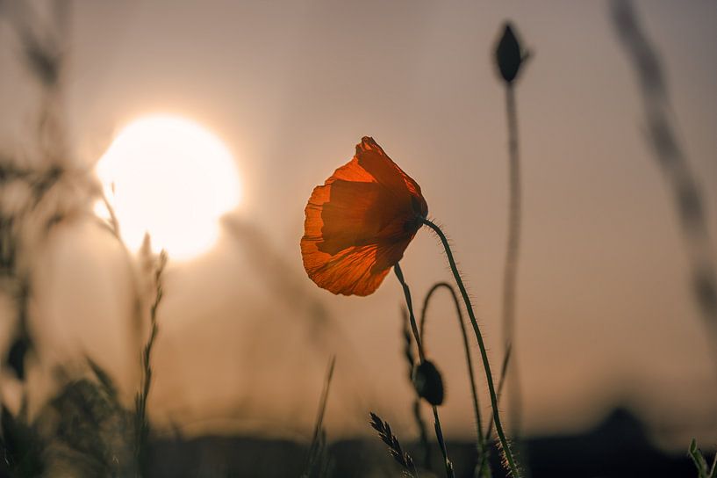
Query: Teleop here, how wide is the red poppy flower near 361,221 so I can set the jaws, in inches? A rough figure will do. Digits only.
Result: 2
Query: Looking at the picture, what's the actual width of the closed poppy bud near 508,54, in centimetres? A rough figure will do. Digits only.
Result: 1
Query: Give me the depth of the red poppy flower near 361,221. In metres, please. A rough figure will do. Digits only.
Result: 0.41
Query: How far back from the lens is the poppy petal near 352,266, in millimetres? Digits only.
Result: 420
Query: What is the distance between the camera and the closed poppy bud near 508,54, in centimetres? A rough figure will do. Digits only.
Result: 46
